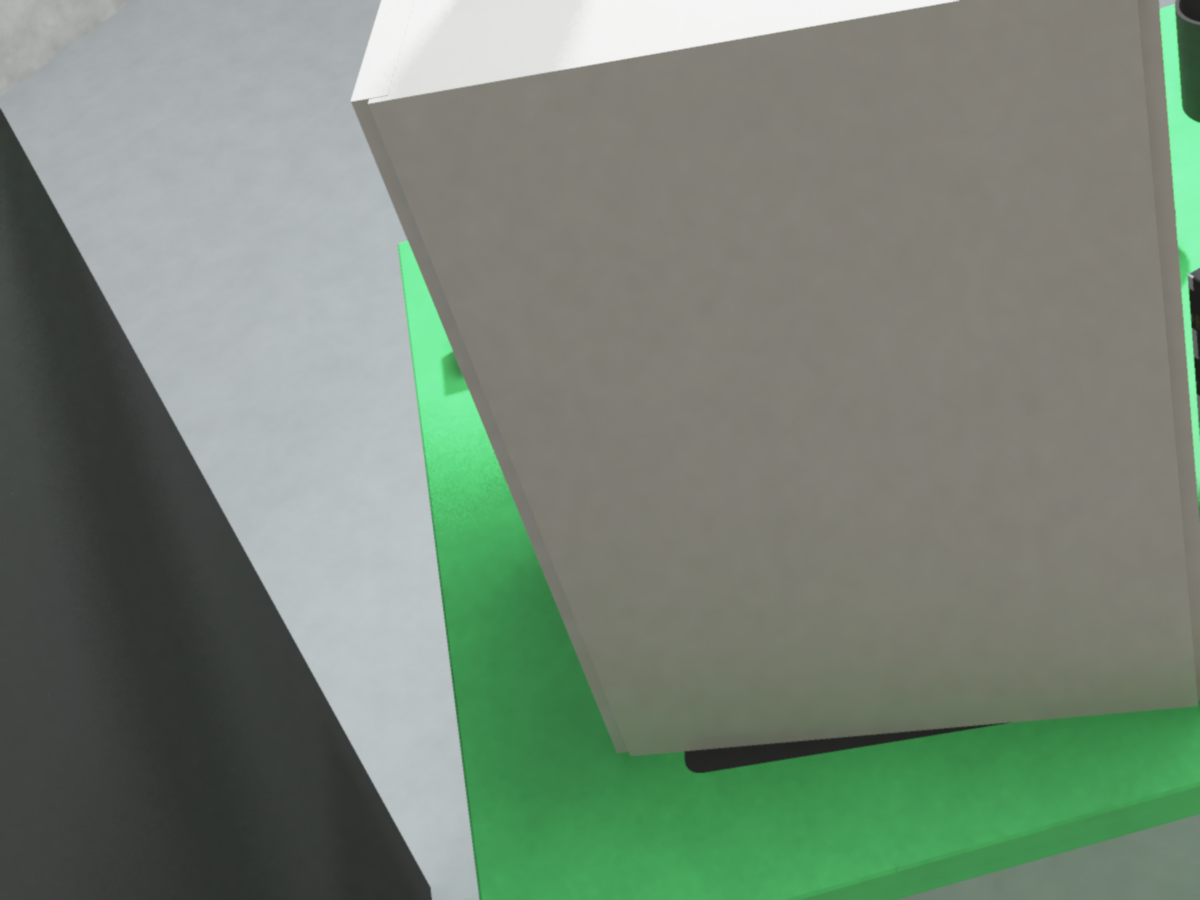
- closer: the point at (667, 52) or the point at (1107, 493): the point at (667, 52)
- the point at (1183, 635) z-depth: 111.2 cm
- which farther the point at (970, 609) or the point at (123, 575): the point at (123, 575)
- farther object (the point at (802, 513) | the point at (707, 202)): the point at (802, 513)
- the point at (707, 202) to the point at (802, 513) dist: 21.3 cm
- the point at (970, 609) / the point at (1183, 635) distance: 12.0 cm
